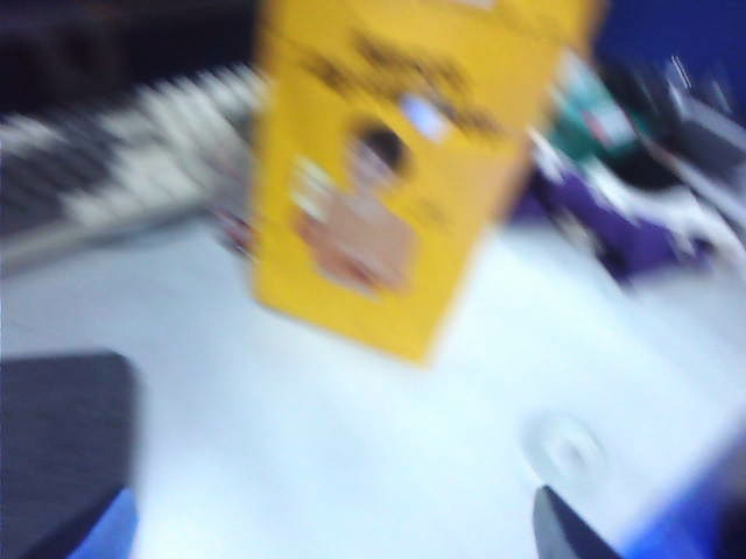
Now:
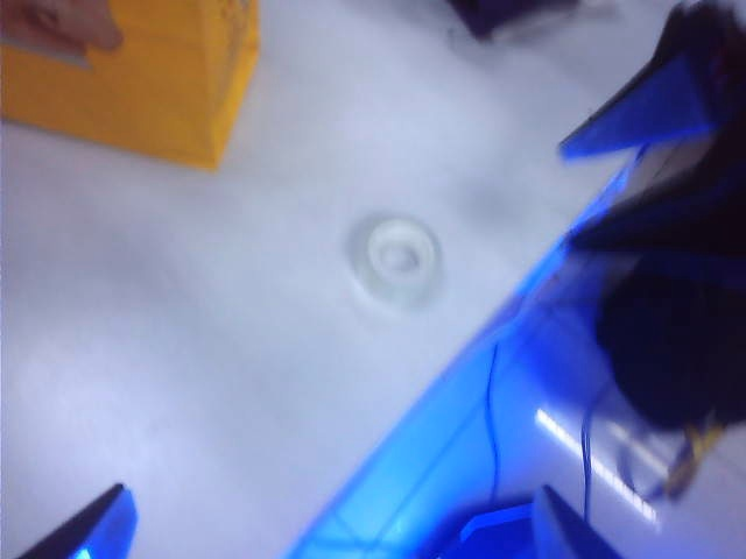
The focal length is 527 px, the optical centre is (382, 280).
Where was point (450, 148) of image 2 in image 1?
[607, 374]
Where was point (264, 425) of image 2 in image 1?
out of view
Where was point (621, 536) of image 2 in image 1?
out of view
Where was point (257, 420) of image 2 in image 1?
out of view
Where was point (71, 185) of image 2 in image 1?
[332, 371]
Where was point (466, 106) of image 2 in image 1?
[618, 342]
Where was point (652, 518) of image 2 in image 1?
out of view
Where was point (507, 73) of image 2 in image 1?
[650, 320]
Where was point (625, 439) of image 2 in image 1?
out of view
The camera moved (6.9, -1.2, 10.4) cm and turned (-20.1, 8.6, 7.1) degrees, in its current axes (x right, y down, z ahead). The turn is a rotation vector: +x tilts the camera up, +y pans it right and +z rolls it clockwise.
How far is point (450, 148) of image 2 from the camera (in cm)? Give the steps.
Same point in image 1: (607, 374)
Lens distortion: small
With the camera's turn undone = (607, 374) rotated by (20.1, -8.6, -7.1) degrees = (517, 165)
Parallax in x = 517 - 450 = 67 px
Pixels from centre = 517 - 382 = 135 px
Depth = (focal length × move right - pixels from centre × move ahead) / parallax = (527 × 6.9 - 135 × 10.4) / 67 = (3636.3 - 1404) / 67 = 2232.3 / 67 = 33.3 cm
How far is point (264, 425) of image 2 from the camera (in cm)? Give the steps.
Same point in image 1: out of view, so can't triangulate
Estimated depth ≈ 25.3 cm
